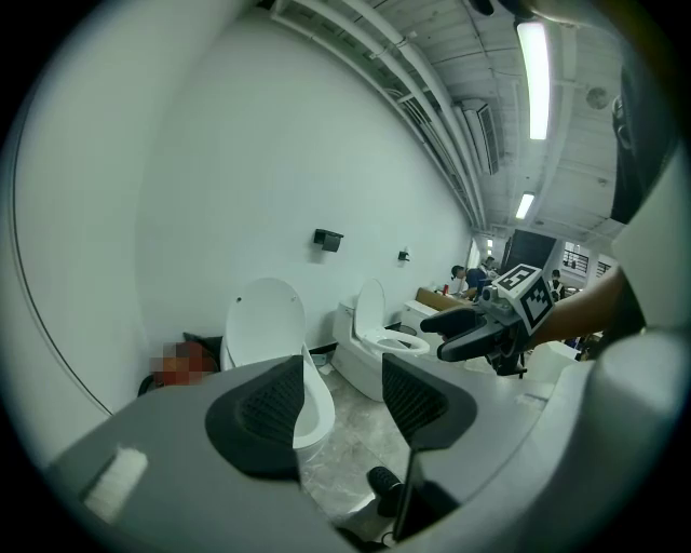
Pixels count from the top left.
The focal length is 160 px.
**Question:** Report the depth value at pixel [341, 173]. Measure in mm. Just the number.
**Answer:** 1130

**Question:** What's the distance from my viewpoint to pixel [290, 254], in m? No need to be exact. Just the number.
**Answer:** 1.04

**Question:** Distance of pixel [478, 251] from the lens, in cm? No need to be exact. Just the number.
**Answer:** 521

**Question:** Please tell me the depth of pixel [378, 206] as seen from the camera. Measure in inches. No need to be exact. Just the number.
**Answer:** 58

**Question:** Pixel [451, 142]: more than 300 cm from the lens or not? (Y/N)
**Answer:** N

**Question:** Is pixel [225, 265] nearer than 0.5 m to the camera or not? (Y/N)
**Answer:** N

